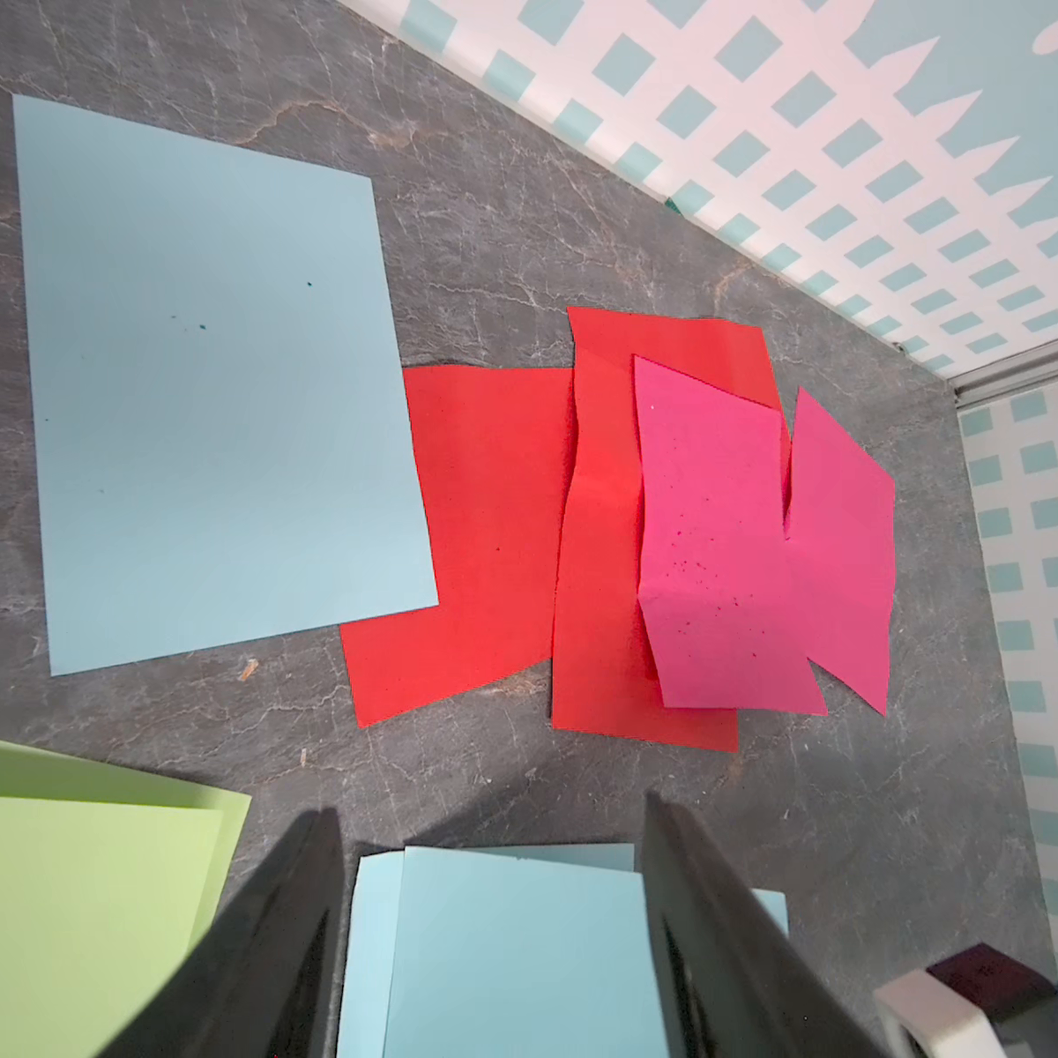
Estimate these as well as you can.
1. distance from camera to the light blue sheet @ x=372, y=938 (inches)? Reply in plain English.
Roughly 9.1 inches from the viewpoint.
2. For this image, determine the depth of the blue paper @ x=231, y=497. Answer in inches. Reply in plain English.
I'd say 9.5 inches.
